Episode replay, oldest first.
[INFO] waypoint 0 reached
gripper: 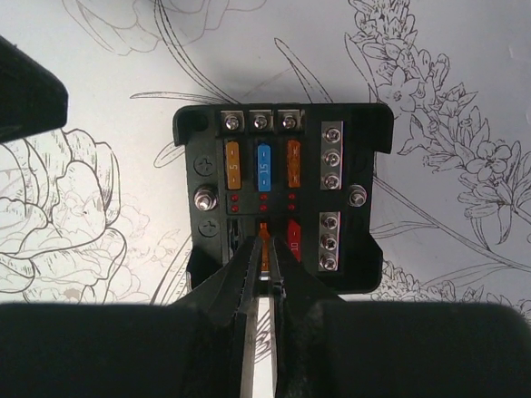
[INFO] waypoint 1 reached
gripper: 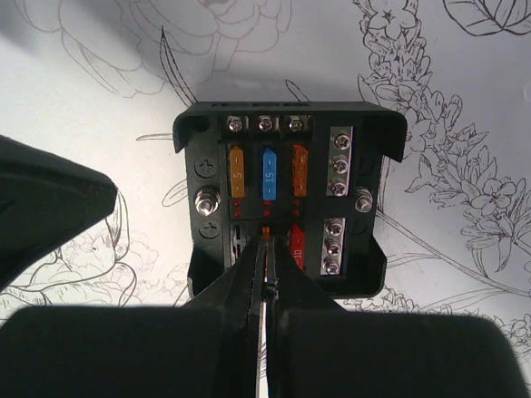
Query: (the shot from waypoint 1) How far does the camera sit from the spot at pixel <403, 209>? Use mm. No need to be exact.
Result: 185
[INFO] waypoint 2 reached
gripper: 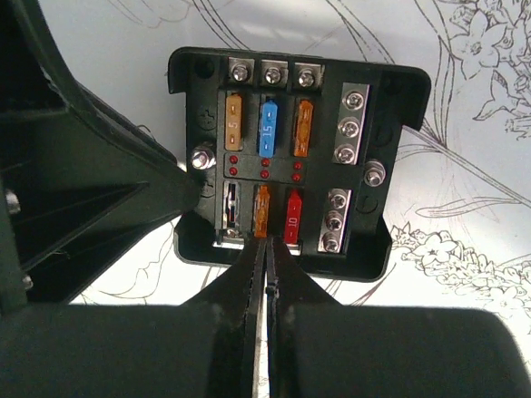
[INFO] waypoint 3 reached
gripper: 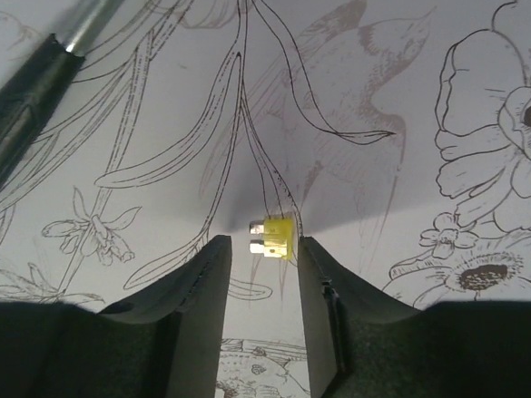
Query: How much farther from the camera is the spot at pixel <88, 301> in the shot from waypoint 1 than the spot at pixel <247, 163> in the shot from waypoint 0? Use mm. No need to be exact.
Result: 41
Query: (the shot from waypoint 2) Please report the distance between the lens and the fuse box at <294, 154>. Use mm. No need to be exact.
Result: 133
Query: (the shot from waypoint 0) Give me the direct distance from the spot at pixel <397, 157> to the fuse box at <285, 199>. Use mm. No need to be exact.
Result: 67
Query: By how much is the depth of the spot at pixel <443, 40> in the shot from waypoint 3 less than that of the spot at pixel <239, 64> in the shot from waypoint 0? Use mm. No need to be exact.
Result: 40
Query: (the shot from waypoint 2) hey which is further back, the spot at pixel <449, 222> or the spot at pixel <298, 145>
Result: spot at pixel <449, 222>
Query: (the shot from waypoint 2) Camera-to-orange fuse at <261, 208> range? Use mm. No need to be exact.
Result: 142
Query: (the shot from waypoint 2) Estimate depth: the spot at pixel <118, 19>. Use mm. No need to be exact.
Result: 146
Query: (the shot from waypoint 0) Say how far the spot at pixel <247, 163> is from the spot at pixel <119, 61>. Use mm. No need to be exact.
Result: 77
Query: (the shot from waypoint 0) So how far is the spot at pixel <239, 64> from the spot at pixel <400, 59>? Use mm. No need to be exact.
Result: 76
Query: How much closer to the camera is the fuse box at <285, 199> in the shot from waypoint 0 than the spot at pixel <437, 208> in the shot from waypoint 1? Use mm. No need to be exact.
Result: 29
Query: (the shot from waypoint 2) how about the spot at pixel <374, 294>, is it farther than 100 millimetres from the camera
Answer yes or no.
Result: yes
